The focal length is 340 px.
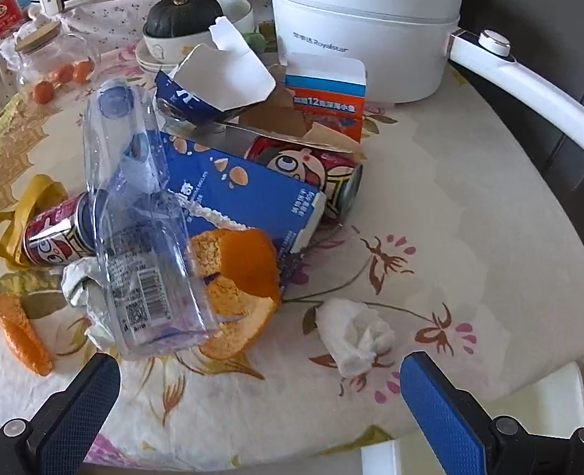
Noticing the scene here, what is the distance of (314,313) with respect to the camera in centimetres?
23.0

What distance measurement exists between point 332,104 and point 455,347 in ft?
0.697

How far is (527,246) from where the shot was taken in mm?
258

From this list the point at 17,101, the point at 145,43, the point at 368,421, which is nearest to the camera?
the point at 368,421

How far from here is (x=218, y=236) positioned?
20.8cm

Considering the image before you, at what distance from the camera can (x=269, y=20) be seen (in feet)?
1.634

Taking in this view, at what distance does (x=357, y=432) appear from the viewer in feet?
0.603

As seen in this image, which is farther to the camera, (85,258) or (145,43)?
(145,43)

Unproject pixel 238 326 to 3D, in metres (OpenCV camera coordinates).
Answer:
(-0.032, 0.053, 0.193)

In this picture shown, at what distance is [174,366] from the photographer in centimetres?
21.0

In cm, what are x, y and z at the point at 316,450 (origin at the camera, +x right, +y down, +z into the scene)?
(1.8, 13.3, 18.1)

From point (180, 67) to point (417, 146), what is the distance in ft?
0.786

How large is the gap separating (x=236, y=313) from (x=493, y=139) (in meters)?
0.351

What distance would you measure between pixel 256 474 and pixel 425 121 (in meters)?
0.529

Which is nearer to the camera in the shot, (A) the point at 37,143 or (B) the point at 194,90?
(B) the point at 194,90

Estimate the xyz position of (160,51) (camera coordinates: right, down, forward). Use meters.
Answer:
(-0.157, -0.236, 0.351)

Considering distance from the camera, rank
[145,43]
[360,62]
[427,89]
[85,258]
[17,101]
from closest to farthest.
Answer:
[85,258] < [360,62] < [427,89] < [145,43] < [17,101]

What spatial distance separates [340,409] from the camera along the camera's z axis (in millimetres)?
193

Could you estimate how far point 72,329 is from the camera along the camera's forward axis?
223 millimetres

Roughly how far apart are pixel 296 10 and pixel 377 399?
0.353m

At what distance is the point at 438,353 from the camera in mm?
211

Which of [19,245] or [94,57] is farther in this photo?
[94,57]

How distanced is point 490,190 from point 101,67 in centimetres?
59.3
